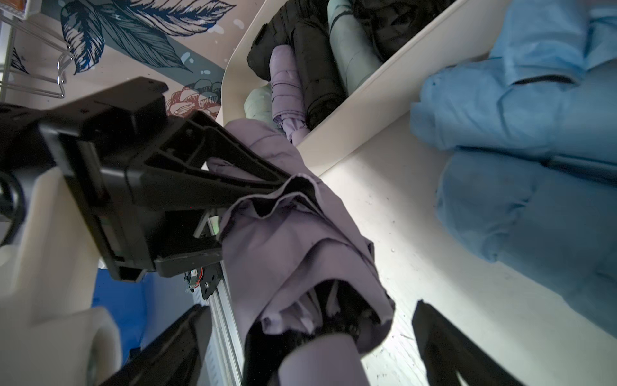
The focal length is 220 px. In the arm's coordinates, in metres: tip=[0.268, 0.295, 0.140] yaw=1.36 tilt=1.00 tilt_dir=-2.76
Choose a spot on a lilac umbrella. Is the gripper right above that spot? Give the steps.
Lilac umbrella: at (293, 240)
Spot straight below the gripper: (310, 314)
Offset right in the image ≈ 0.005 m, ignoring height (the point only appears left of the landing spot because of the viewpoint)
Offset up in the image ≈ 0.029 m
Image right, in the arm's axes = (cos(yaw), sin(yaw)) = (cos(1.36), sin(1.36)) = (0.209, 0.978)
Image up, in the arm's axes = (-sin(yaw), cos(yaw)) = (-0.978, 0.209)
Move = offset right · image right + offset up · image up = 0.005 · (0.209, 0.978) + 0.029 · (-0.978, 0.209) = (-0.027, 0.011) m
Target = tip + move = (0.268, 0.295) + (-0.027, 0.011) = (0.241, 0.306) m
Length of the move = √((-0.027)² + 0.011²) = 0.029 m
Lined up (within 0.02 m)? 0.029 ≥ 0.02, so no
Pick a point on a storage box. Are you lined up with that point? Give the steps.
Storage box: at (367, 110)
Spot straight below the gripper: (310, 314)
Offset right in the image ≈ 0.002 m
Offset up in the image ≈ 0.140 m
Image right, in the arm's axes = (cos(yaw), sin(yaw)) = (cos(1.36), sin(1.36)) = (0.209, 0.978)
Image up, in the arm's axes = (-sin(yaw), cos(yaw)) = (-0.978, 0.209)
Move = offset right · image right + offset up · image up = 0.002 · (0.209, 0.978) + 0.140 · (-0.978, 0.209) = (-0.137, 0.031) m
Target = tip + move = (0.268, 0.295) + (-0.137, 0.031) = (0.131, 0.326) m
Length of the move = √((-0.137)² + 0.031²) = 0.140 m
Lined up (within 0.02 m)? 0.140 ≥ 0.02, so no
